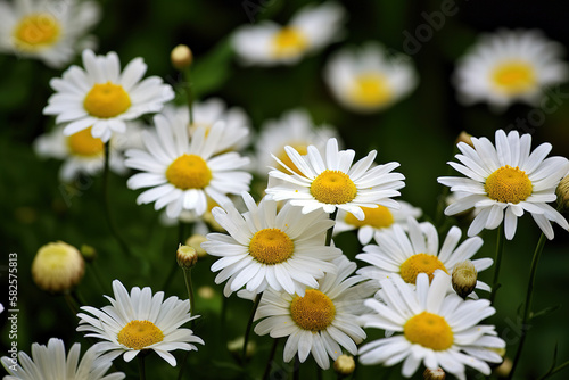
The yellow disc floret at (429, 331) length? Use millimeters.

16 millimetres

Please estimate how far the daisy flower at (336, 181) lies from the yellow disc floret at (429, 331).
A. 64 millimetres B. 7 millimetres C. 30 millimetres D. 14 millimetres

A

Measure longest side of the yellow flower center at (372, 217). Use millimeters.

18 millimetres

Between the yellow disc floret at (429, 331) and the yellow flower center at (372, 217), what's closest to the camera?
A. the yellow flower center B. the yellow disc floret

B

Camera distance of the daisy flower at (336, 181)?
A. 84 millimetres B. 339 millimetres C. 169 millimetres D. 679 millimetres

B

